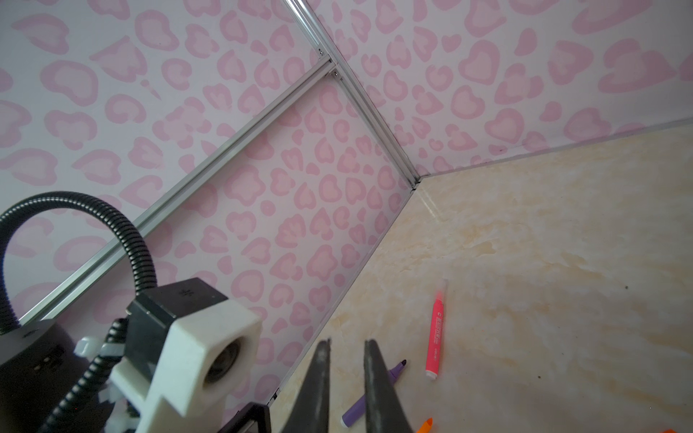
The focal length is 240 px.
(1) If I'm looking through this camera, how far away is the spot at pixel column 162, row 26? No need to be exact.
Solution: about 19 inches
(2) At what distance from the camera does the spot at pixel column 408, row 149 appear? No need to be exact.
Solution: about 28 inches
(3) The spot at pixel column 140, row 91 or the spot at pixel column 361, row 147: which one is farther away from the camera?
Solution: the spot at pixel column 361, row 147
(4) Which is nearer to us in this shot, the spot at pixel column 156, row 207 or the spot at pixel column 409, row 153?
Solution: the spot at pixel column 156, row 207
